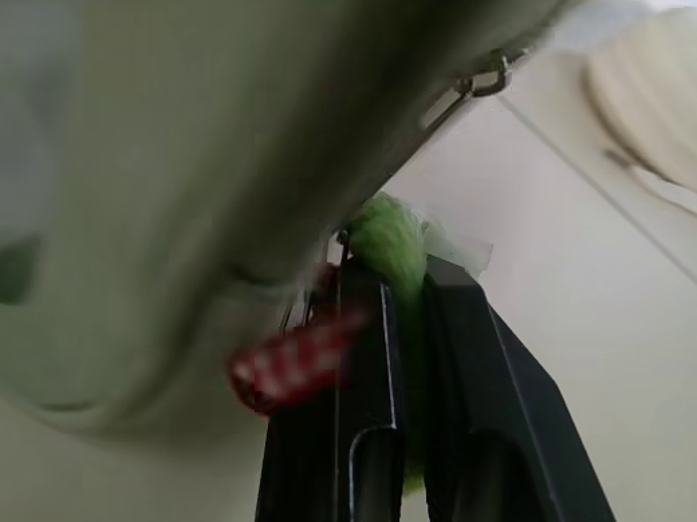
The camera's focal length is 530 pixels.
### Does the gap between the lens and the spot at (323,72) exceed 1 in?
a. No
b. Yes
b

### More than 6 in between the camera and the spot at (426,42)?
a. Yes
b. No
b

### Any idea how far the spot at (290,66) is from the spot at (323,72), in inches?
0.2 in.

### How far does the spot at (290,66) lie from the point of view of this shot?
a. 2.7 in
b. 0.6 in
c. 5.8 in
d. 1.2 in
a

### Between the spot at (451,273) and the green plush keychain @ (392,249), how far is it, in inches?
0.4 in.

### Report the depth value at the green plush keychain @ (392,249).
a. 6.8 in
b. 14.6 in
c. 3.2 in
c

